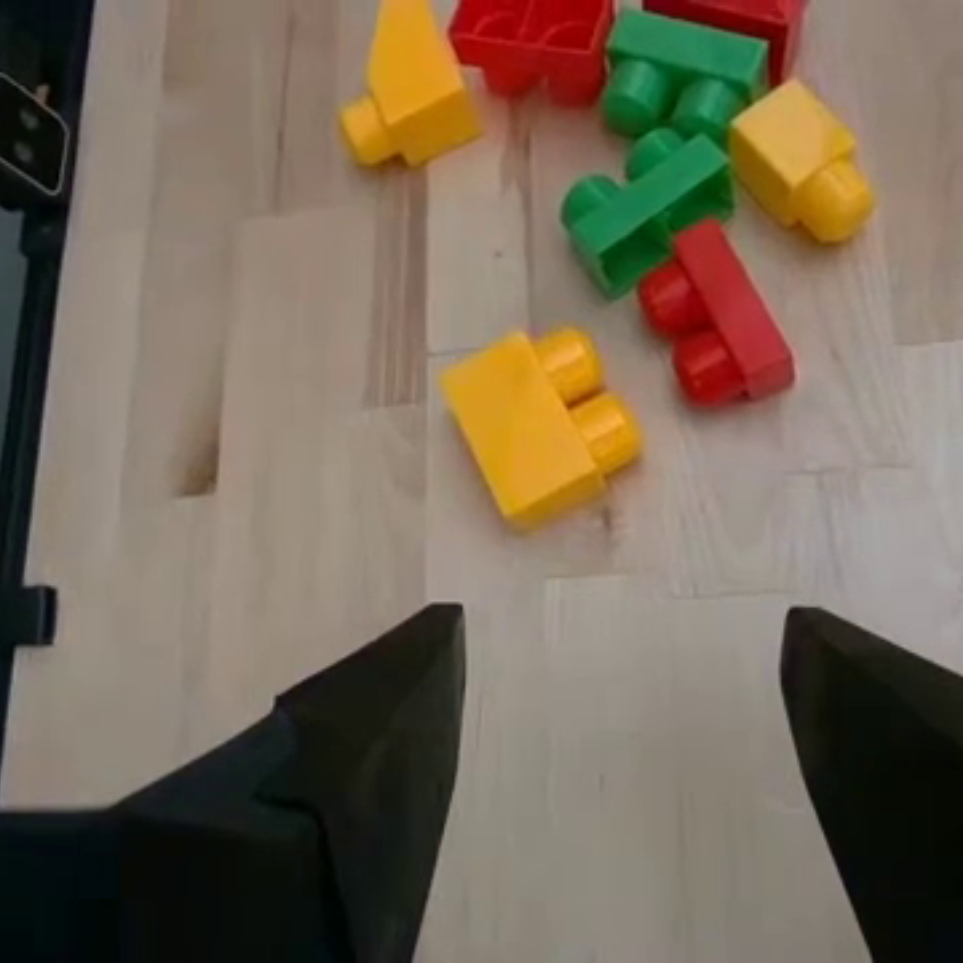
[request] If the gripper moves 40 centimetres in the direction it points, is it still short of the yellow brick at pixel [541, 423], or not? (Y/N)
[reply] N
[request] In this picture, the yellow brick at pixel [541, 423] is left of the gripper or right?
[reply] Left
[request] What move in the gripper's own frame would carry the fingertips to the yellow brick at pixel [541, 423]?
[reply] Left 1.5 centimetres, then down 3.3 centimetres, then forward 20.7 centimetres
